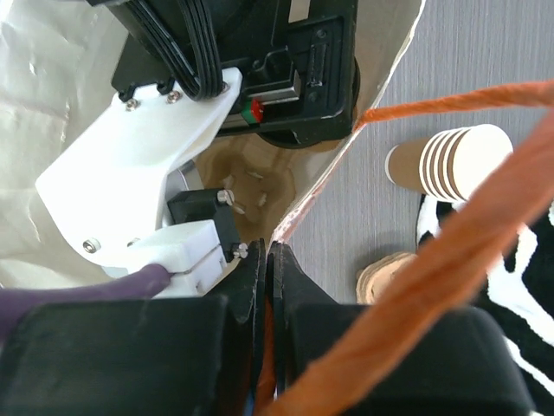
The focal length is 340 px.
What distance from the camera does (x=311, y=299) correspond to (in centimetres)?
8.2

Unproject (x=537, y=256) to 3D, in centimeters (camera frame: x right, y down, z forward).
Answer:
(34.3, 6.4, 44.2)

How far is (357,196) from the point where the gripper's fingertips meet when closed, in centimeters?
36.4

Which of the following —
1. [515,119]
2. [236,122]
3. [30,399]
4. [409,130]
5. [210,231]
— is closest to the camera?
[30,399]

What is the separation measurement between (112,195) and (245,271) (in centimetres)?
4.8

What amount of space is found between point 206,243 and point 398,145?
17.66 inches

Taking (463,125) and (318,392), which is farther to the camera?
(463,125)

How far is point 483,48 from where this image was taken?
52.4cm

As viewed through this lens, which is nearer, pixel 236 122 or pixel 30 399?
pixel 30 399

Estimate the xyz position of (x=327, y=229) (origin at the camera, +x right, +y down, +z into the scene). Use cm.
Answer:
(7.1, 3.1, 48.5)

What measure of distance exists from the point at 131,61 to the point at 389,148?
0.42 m

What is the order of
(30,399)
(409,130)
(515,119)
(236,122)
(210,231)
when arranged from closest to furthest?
(30,399), (210,231), (236,122), (409,130), (515,119)

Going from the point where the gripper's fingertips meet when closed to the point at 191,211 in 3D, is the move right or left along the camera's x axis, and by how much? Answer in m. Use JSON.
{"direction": "left", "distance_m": 0.024}

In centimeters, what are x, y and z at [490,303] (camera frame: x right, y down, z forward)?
(29.8, 13.5, 47.1)

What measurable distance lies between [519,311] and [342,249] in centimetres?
24.7

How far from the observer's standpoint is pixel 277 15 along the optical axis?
12.2 centimetres

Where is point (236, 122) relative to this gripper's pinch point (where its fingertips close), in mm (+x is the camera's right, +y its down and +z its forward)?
(-13, -50, -19)

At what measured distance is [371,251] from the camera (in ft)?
1.69

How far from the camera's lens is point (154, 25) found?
0.11 meters

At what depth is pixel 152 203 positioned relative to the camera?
101 mm

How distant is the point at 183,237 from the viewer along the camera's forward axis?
0.10 meters

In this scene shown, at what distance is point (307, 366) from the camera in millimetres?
34

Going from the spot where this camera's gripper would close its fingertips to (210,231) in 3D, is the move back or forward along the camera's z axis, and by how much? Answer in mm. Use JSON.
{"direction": "back", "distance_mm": 44}

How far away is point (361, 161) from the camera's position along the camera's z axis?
48.6 cm

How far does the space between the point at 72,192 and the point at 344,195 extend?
407mm

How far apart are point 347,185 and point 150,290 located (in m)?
0.42
